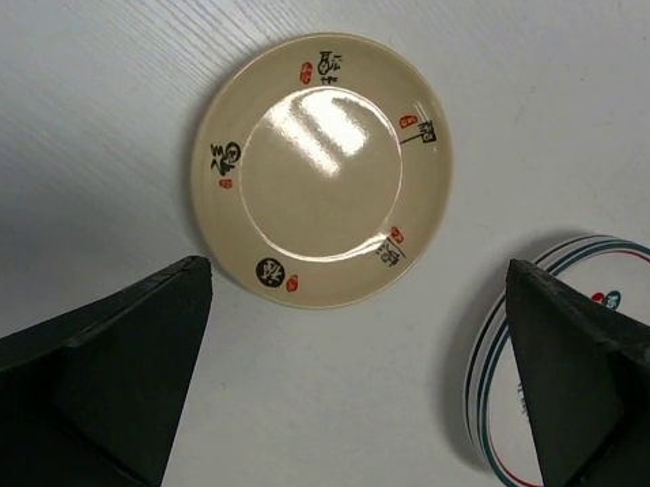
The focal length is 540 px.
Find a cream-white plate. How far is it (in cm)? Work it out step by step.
Location: (322, 151)
Endpoints: (321, 34), (321, 306)
Apparent size = 306 − 34 = 272 px
Actual size ≈ 15.0 cm
Distance from the camera = focal length × actual size / apparent size = 540 × 15.0 / 272 = 29.8 cm
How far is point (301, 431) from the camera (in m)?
0.34
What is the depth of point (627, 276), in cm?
39.6
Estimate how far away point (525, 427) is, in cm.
39.0
